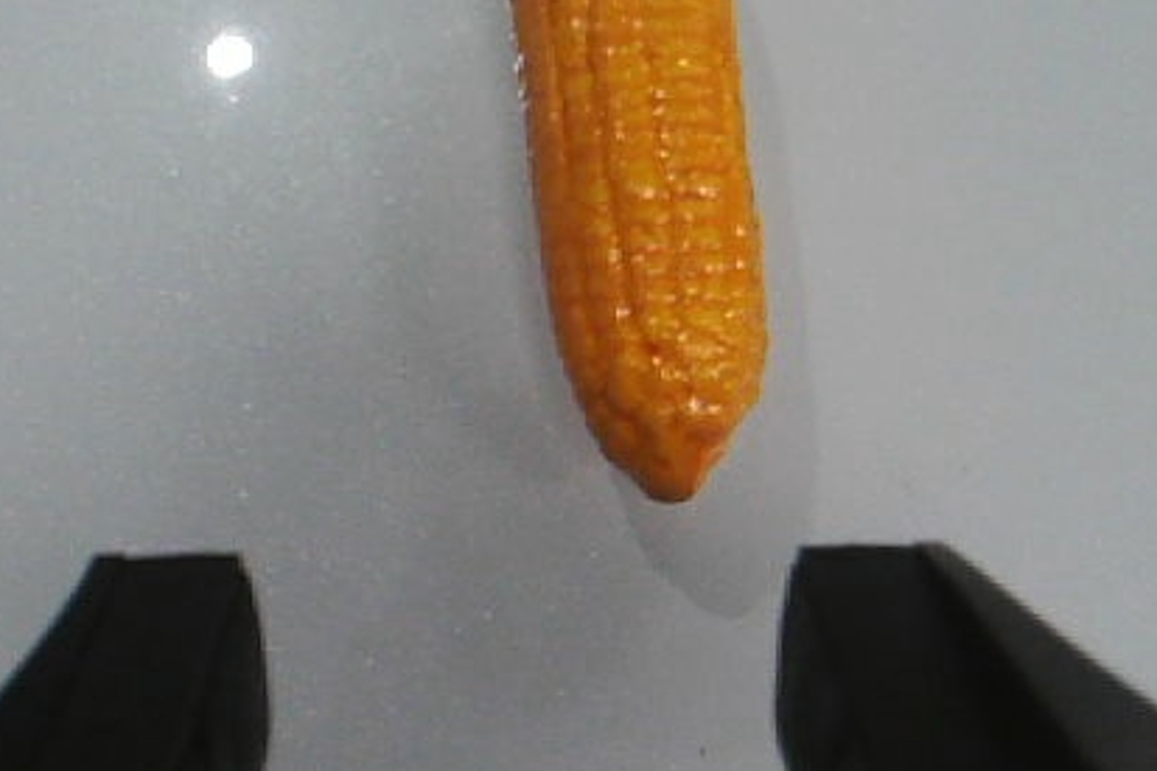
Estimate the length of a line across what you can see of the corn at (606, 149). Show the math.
Physical size ~ 3.7 cm
Endpoints: (534, 159), (742, 133)
Size in pixels = sqrt((742 - 534)**2 + (159 - 133)**2) = 210 px
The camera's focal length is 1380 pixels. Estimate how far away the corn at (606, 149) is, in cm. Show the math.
Depth = focal length * physical size / size in pixels = 1380 * 3.7 / 210 = 24.3 cm
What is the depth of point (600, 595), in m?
0.253
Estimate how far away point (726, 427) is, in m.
0.235
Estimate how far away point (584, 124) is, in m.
0.242
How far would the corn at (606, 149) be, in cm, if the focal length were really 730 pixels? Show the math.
Depth = focal length * physical size / size in pixels = 730 * 3.7 / 210 = 12.9 cm
